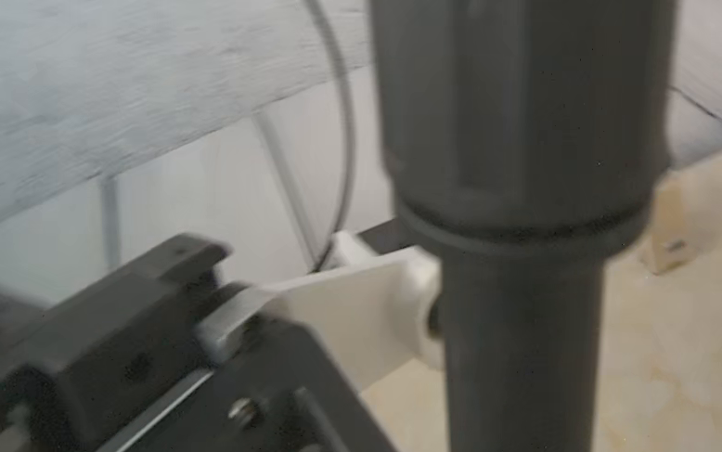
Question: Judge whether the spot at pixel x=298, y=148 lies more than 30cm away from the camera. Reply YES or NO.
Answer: YES

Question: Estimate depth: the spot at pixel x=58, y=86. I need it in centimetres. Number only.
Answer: 52.3

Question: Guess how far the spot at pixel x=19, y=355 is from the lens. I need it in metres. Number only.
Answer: 0.143

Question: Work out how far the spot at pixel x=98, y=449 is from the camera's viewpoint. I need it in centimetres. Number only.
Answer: 14.6

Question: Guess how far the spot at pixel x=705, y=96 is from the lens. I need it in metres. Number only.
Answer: 0.573

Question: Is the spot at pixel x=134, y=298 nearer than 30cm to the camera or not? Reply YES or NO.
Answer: YES

